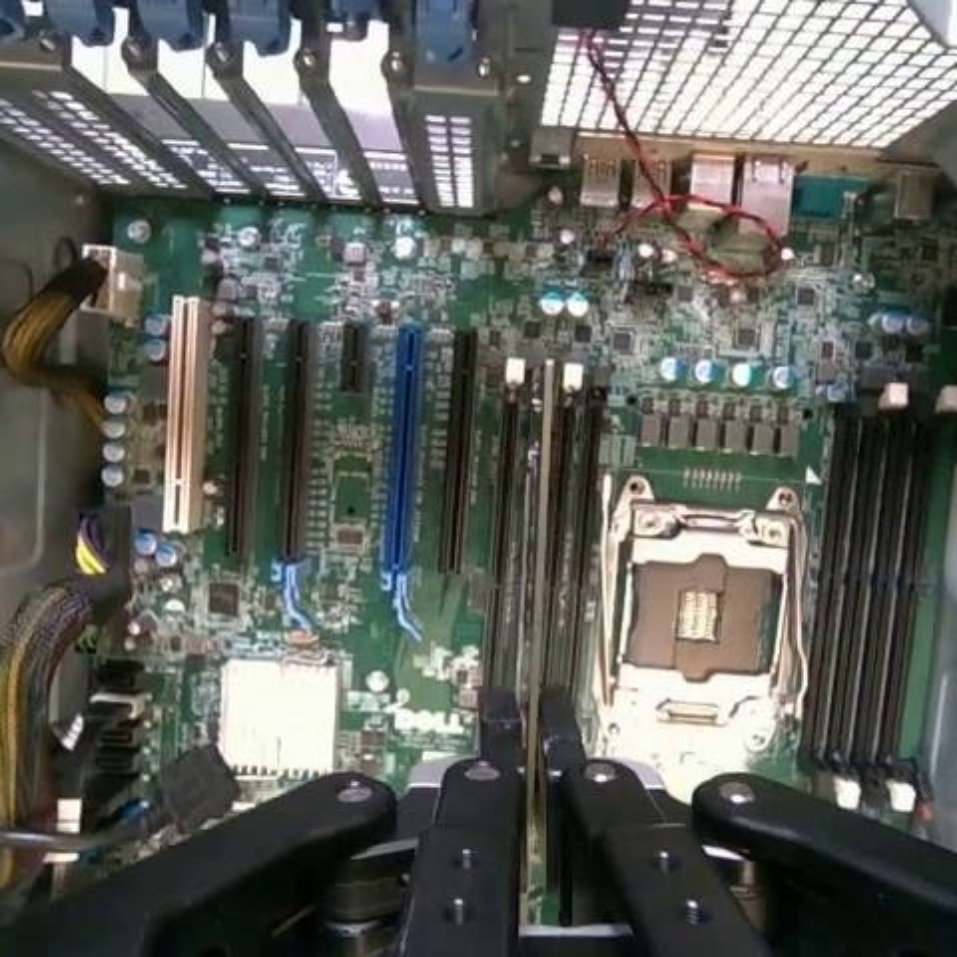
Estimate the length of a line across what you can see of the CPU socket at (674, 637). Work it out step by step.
Real size ≈ 7.4 cm
Edges: (607, 635), (799, 642)
Apparent size = √((799 − 607)² + (642 − 635)²) = 192 px
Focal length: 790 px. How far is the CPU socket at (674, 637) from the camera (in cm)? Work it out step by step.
Depth = focal length × real size / apparent size = 790 × 7.4 / 192 = 30.4 cm
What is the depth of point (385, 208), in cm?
29.0
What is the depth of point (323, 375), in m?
0.29
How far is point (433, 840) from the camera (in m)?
0.09
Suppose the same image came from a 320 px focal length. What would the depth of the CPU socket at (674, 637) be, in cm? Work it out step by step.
Depth = focal length × real size / apparent size = 320 × 7.4 / 192 = 12.3 cm
